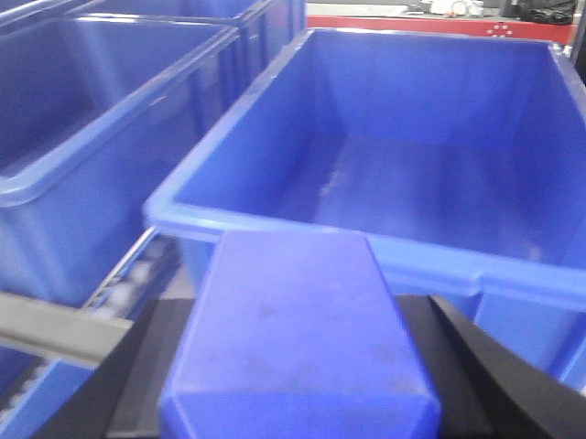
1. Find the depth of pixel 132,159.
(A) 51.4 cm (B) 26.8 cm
A
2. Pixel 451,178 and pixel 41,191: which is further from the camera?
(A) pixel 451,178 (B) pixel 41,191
A
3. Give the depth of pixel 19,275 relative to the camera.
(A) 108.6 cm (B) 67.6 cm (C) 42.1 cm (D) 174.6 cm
C
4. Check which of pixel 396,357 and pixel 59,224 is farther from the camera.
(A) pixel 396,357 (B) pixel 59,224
B
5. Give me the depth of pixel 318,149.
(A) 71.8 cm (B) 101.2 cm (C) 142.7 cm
A
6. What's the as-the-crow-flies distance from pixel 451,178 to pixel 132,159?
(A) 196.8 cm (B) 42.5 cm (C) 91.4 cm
B
